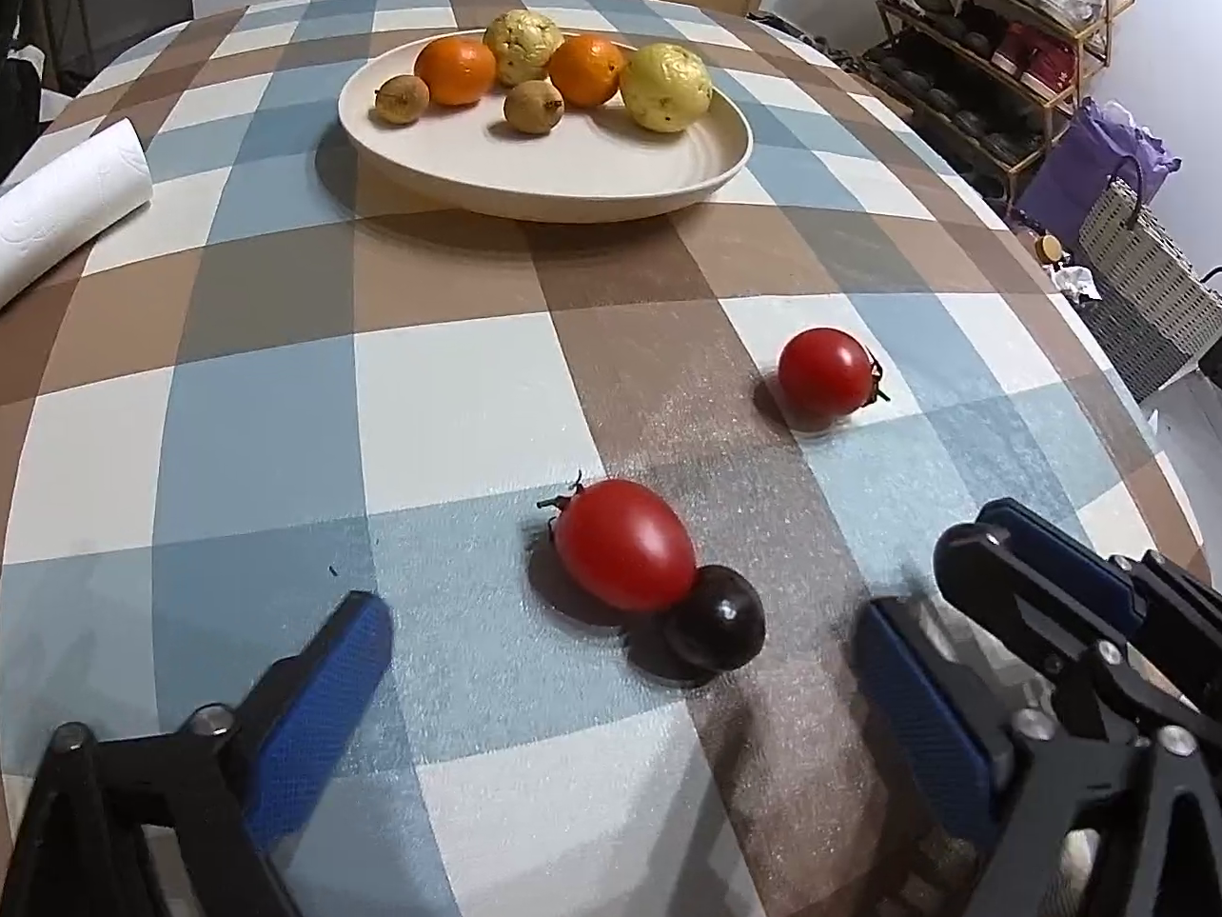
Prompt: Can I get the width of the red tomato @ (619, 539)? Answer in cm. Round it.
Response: 3 centimetres

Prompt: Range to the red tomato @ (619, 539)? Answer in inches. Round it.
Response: Maybe 5 inches.

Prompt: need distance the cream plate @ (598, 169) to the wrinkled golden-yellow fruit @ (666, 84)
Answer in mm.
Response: approx 58 millimetres

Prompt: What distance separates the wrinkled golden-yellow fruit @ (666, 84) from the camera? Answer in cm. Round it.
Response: Estimated at 25 centimetres.

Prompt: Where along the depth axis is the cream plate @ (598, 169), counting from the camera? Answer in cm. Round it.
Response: It's roughly 25 centimetres from the lens.

